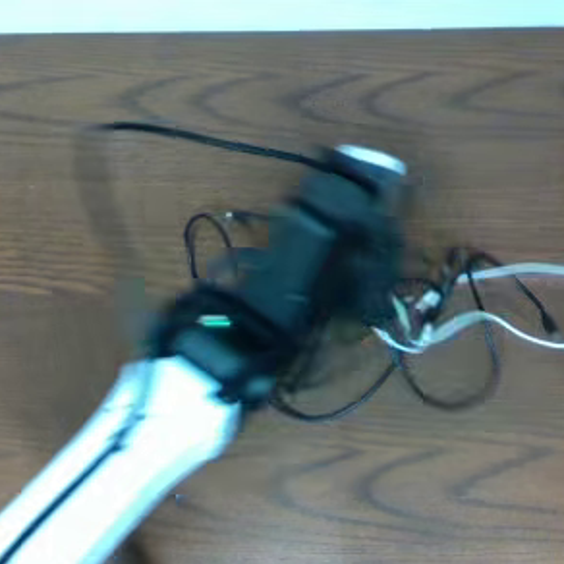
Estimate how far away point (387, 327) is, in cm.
67.4
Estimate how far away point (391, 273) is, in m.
0.654
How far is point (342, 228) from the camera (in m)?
0.538
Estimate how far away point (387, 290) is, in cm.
66.1
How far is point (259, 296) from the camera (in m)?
0.564
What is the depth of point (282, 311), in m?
0.560
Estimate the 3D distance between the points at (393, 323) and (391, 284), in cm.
3.1
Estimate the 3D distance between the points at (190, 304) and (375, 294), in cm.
17.5
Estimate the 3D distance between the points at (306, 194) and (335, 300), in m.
0.099
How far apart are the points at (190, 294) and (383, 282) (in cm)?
16.9
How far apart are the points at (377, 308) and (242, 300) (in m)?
0.138
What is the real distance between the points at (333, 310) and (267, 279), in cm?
6.7
